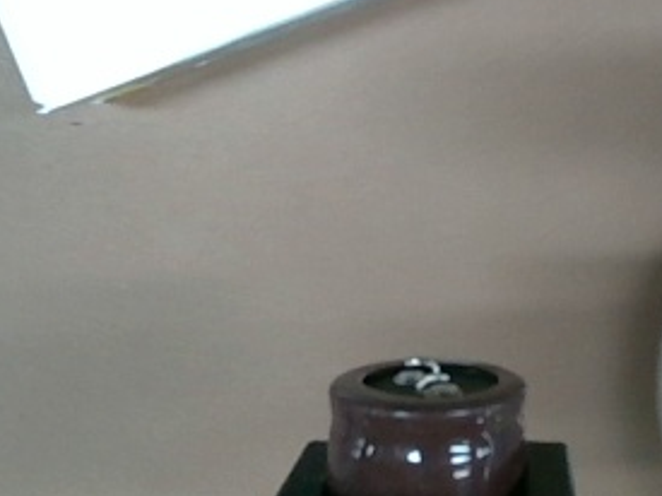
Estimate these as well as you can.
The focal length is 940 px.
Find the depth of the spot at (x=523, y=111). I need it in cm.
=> It's 25.8 cm away.
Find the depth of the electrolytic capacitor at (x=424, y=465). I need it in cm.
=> It's 13.4 cm away.
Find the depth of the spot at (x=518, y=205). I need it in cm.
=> It's 26.4 cm away.
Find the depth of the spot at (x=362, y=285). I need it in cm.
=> It's 27.6 cm away.
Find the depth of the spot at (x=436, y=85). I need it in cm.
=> It's 26.0 cm away.
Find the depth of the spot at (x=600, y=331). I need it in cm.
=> It's 26.9 cm away.
